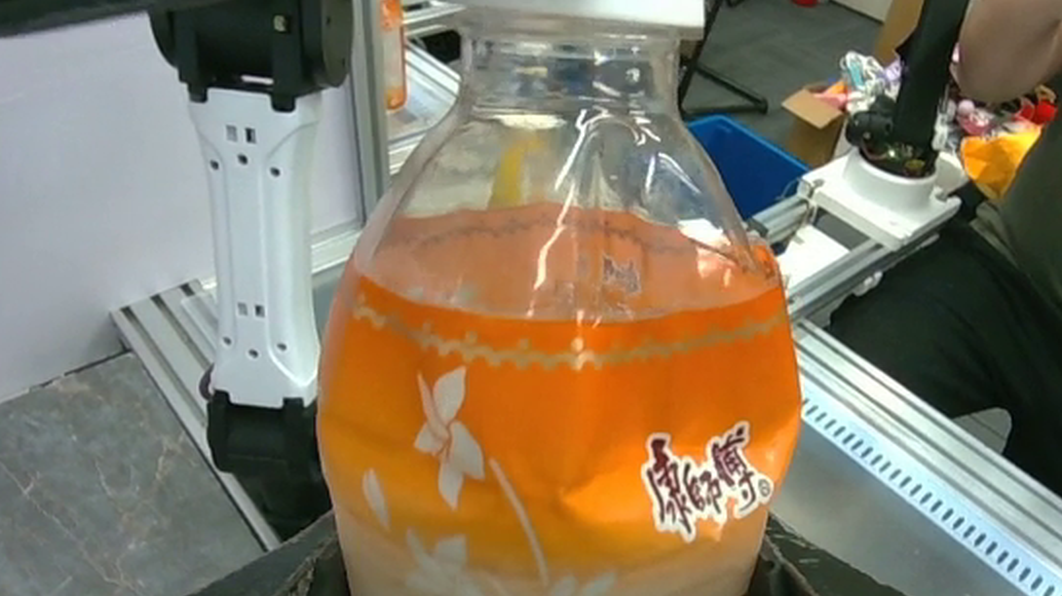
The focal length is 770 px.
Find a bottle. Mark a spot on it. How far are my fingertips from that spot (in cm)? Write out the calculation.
Where the fingertips would meet: at (550, 483), depth ~ 14.9 cm
Bottle: at (558, 404), depth ~ 7.9 cm
Forward = object depth - fingertip depth = 7.9 - 14.9 = -7.0 cm
Right of the fingertips ~ 0.2 cm
Down from the fingertips ~ -1.7 cm
Total distance = sqrt(forward**2 + right**2 + down**2) = sqrt((-7.0)**2 + 0.2**2 + (-1.7)**2) = 7.2 cm
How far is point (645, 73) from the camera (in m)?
0.090
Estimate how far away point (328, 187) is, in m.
0.825
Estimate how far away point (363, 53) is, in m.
0.740
